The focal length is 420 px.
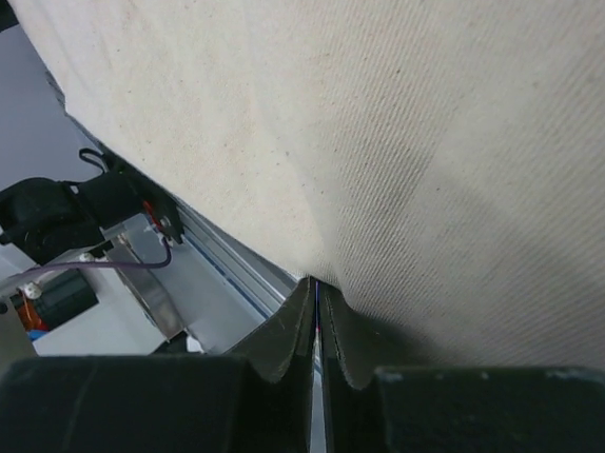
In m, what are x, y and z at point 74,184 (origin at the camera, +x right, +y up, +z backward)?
(-0.278, 0.051, -0.516)

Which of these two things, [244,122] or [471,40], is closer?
[471,40]

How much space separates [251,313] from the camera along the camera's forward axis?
44.2cm

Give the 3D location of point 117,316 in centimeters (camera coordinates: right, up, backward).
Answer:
(-124.6, -60.8, -281.9)

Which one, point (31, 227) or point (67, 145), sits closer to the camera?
point (31, 227)

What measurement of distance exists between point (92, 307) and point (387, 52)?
127.07 inches

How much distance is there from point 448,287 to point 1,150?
0.792 meters

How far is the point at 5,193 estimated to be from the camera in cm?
45.1

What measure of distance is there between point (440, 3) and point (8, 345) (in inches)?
49.94

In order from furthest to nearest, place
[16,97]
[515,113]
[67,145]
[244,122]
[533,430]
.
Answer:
[67,145] > [16,97] > [244,122] > [515,113] > [533,430]

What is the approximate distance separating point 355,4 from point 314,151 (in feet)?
0.122

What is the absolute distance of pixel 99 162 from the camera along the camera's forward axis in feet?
1.914

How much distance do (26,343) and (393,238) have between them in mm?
1293

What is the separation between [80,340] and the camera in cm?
271.7

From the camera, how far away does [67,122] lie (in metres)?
0.720

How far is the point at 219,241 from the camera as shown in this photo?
40.6 cm

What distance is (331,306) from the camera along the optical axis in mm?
112

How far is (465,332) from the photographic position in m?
0.088

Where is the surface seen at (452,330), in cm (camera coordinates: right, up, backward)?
(3.4, -2.3, -9.1)

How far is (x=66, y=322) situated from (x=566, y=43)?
3281mm

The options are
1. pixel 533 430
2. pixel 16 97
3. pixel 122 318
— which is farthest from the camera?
pixel 122 318

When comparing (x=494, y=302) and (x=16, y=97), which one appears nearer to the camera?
(x=494, y=302)

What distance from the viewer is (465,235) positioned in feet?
0.258
